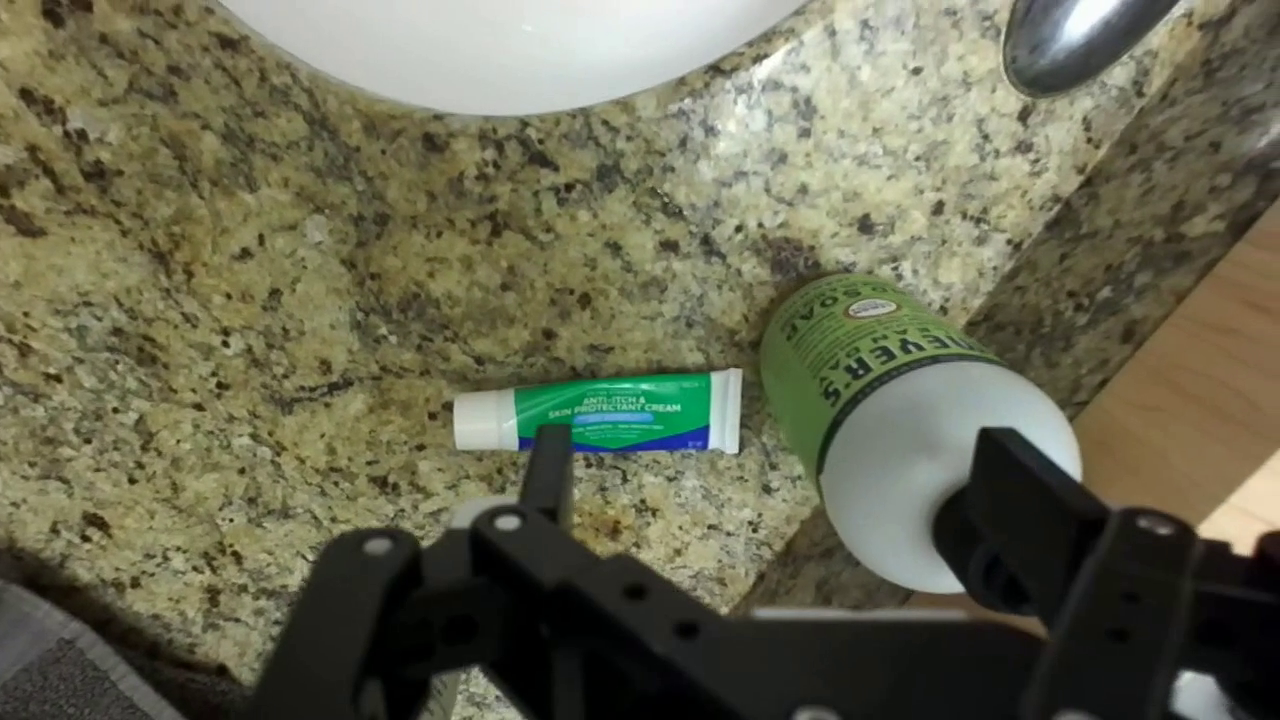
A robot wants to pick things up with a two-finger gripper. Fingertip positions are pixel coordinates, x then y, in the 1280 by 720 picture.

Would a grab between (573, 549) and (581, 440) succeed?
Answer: No

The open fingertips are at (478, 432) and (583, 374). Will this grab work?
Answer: No

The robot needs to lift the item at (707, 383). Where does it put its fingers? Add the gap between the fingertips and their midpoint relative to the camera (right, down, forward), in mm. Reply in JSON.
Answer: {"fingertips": [[602, 347], [603, 467]], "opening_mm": 55, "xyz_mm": [-15, 19, 303]}

